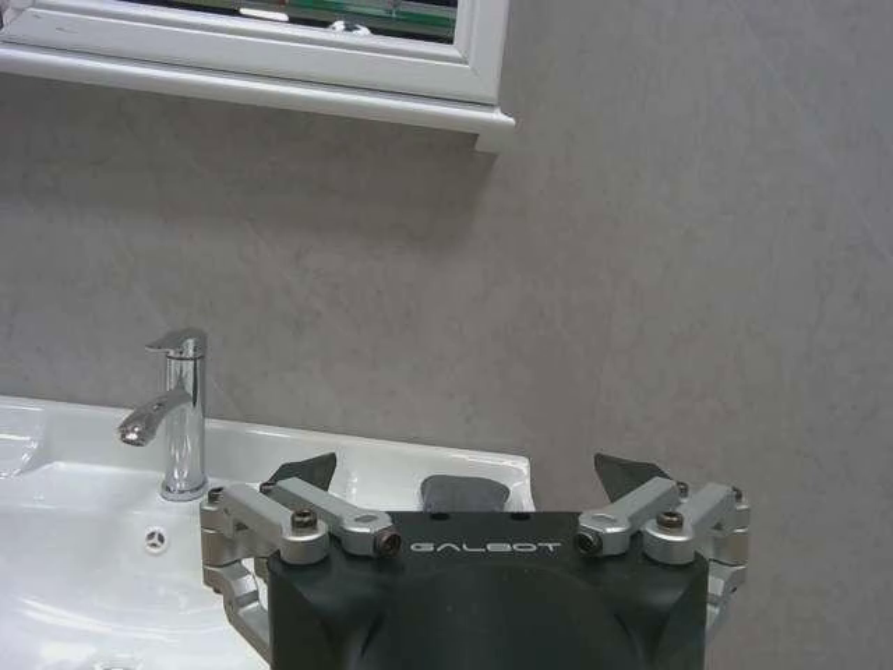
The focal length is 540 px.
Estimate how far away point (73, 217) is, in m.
0.62
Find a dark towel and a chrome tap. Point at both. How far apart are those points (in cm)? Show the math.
Dark towel: at (468, 492), depth ~ 58.3 cm
Chrome tap: at (175, 411), depth ~ 57.3 cm
Offset across the image ~ 32.4 cm
Depth offset = 58.3 - 57.3 = 1.0 cm
Total distance = sqrt(offset across the image**2 + depth offset**2) = sqrt(32.4**2 + 1.0**2) = 32.4 cm
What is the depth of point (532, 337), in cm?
65.7
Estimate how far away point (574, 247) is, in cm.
63.8
